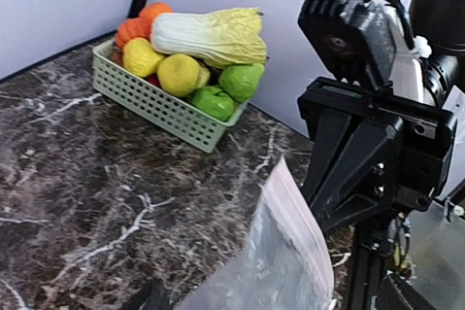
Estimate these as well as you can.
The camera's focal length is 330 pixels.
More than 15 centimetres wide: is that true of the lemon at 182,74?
no
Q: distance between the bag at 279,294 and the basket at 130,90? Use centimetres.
52.2 centimetres
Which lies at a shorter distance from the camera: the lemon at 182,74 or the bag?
the bag
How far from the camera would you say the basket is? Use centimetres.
56.1 centimetres
